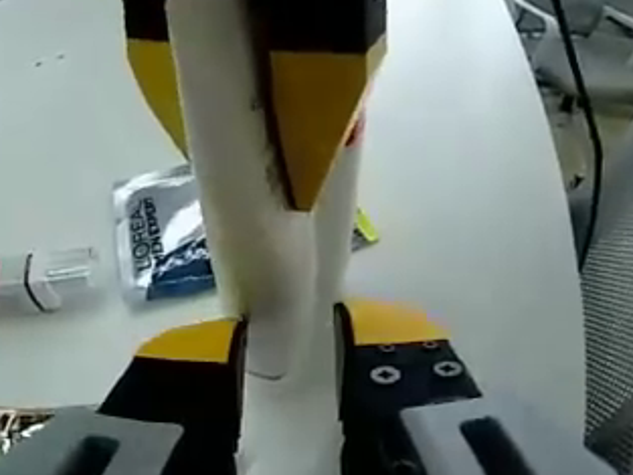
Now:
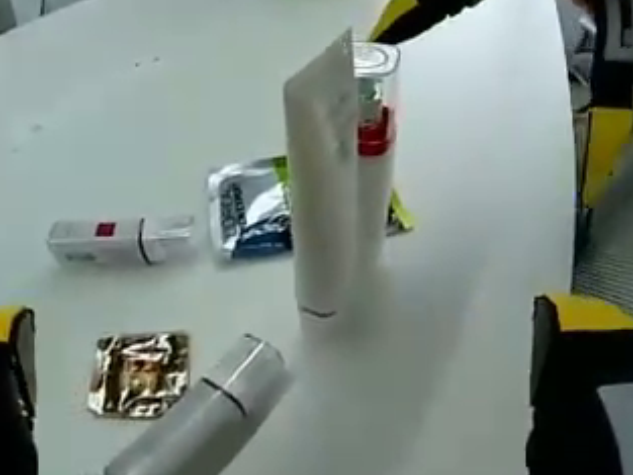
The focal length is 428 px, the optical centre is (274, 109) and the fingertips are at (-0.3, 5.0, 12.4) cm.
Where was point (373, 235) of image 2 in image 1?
[336, 253]
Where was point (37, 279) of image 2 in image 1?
out of view
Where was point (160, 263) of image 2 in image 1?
[58, 311]
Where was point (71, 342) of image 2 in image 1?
out of view
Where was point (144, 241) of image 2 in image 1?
[32, 284]
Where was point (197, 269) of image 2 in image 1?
[105, 316]
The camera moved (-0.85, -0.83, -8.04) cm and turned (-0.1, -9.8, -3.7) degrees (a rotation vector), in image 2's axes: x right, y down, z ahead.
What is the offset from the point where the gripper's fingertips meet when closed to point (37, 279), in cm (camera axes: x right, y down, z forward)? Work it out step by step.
Same point in image 1: out of view, so can't triangulate
Depth by eye ≈ 28.9 cm
Right of the camera ≈ -19.3 cm
Down from the camera ≈ 13.9 cm
From the fingertips = (right, down, depth) - fingertips = (-19.3, 13.9, 28.9) - (-0.3, 5.0, 12.4) = (-19.0, 8.9, 16.5) cm
Would closing now pinch that exact spot? no
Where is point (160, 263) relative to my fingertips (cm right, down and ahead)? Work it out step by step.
Same point in image 1: (58, 311)
Lens distortion: too large to triangulate
Depth by eye ≈ 30.7 cm
Right of the camera ≈ -8.8 cm
Down from the camera ≈ 11.9 cm
From the fingertips = (right, down, depth) - fingertips = (-8.8, 11.9, 30.7) - (-0.3, 5.0, 12.4) = (-8.5, 6.9, 18.3) cm
Would closing now pinch that exact spot? no
